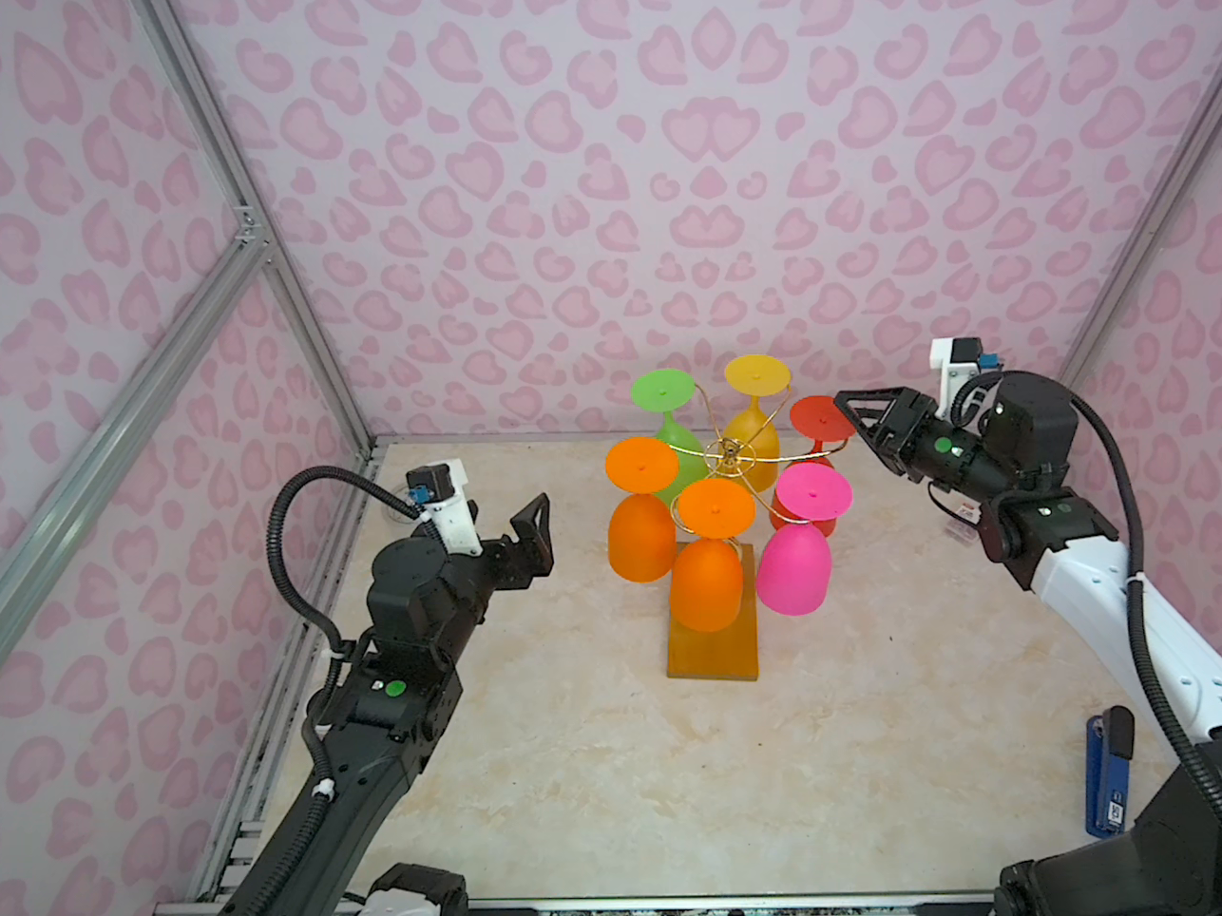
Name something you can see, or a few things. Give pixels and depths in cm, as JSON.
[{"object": "gold wire glass rack", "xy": [692, 655], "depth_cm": 94.7}, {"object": "green wine glass", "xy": [667, 391], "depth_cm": 82.3}]
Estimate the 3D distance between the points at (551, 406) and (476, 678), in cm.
48.2
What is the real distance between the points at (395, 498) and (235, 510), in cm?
46.6
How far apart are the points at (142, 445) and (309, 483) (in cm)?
32.0
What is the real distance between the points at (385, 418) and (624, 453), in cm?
67.9
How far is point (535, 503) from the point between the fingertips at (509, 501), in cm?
6.0
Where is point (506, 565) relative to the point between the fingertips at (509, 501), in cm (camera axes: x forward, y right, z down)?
-8.7, 1.6, 6.1
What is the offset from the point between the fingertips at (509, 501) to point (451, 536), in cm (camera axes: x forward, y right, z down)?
-10.5, -3.0, 3.2
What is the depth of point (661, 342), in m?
1.12
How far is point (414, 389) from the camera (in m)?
1.18
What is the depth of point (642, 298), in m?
1.07
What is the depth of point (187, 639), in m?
0.83
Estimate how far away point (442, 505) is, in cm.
63.3
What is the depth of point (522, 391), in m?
1.19
